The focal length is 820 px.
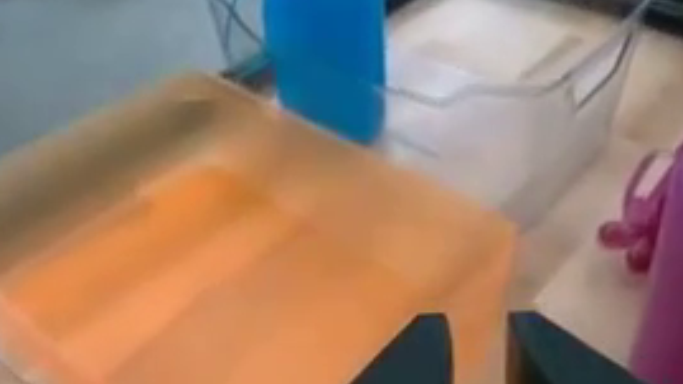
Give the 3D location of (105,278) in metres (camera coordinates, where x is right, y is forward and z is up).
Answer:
(-0.132, 0.474, -0.049)

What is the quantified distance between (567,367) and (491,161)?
0.461 meters

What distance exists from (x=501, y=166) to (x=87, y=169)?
25.8cm

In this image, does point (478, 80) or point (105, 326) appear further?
point (478, 80)

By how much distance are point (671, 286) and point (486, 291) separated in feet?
0.285

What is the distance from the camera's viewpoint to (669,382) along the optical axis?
14.34 inches

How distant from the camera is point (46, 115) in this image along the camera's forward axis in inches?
86.37

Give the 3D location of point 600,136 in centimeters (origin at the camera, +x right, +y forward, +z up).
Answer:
(17.3, 53.6, 3.7)

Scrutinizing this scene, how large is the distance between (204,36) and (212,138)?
2.014m

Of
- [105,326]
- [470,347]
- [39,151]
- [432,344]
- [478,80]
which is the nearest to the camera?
[432,344]

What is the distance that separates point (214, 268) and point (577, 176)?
0.775ft

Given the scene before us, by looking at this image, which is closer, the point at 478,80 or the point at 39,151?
the point at 39,151

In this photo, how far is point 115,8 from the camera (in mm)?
2659

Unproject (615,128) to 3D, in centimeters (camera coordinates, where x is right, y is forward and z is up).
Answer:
(19.3, 56.6, 4.5)

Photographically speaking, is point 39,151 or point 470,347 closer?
point 470,347

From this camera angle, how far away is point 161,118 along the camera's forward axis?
528 mm

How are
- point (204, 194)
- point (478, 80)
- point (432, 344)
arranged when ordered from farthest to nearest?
point (478, 80), point (204, 194), point (432, 344)

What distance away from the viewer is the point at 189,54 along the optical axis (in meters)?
2.405

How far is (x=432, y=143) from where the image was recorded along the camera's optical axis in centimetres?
56.0

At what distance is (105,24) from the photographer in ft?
8.482

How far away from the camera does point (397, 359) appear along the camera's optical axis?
8.9cm

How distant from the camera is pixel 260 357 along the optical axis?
42.4 cm

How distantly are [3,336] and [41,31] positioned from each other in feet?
7.633
